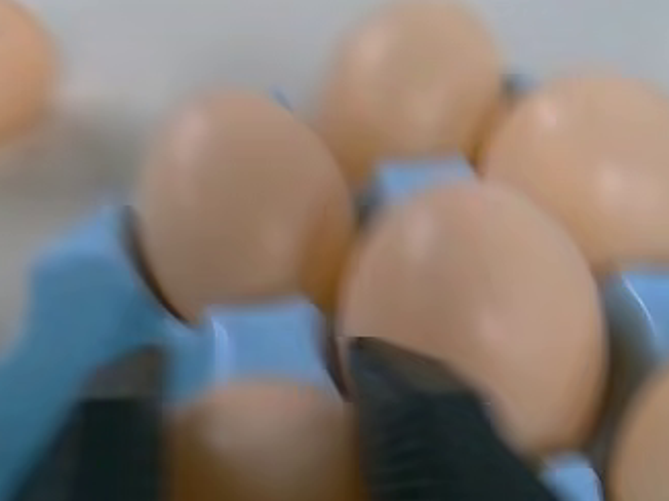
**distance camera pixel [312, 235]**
13.0 centimeters

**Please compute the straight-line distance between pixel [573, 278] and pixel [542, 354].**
1.3 centimeters

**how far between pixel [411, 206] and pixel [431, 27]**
6.0 centimeters

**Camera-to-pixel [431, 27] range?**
16.9 centimeters

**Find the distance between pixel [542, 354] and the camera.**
11.1 centimeters

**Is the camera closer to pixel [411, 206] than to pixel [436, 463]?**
No

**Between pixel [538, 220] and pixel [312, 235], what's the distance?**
3.4 centimeters

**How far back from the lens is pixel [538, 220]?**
12.2 centimeters

